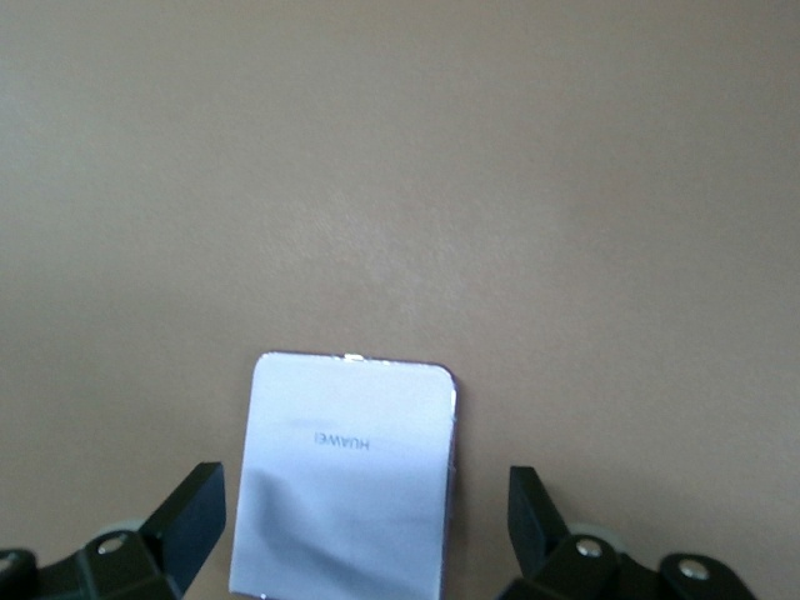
The forward distance from the fingertips along the gripper's pointing direction to the lilac phone seen at (344,476) is 0.01 m.
The left/right displacement of the lilac phone seen at (344,476) relative to the tool tip is 0.01 m left.
